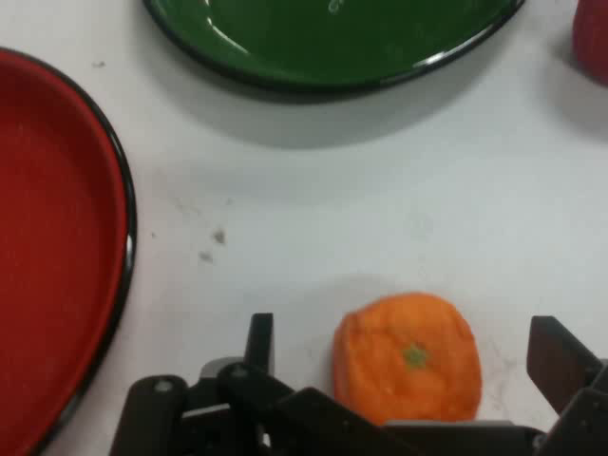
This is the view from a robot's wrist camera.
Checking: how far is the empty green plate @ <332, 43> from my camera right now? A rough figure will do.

30 cm

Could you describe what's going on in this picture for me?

A black gripper is positioned around an orange, rounded object with a small green spot, on a white surface. A red dish and a green dish, both with dark rims, are partly in view, and part of a red rounded object shows at the top right.

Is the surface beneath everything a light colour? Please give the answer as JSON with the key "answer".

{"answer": "yes"}

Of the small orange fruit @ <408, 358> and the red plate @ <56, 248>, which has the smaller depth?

the small orange fruit

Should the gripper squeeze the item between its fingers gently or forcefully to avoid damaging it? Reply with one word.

Gently

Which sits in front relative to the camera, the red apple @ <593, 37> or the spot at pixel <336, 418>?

the spot at pixel <336, 418>

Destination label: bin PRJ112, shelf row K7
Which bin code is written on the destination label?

The bin code on the label is PRJ112.

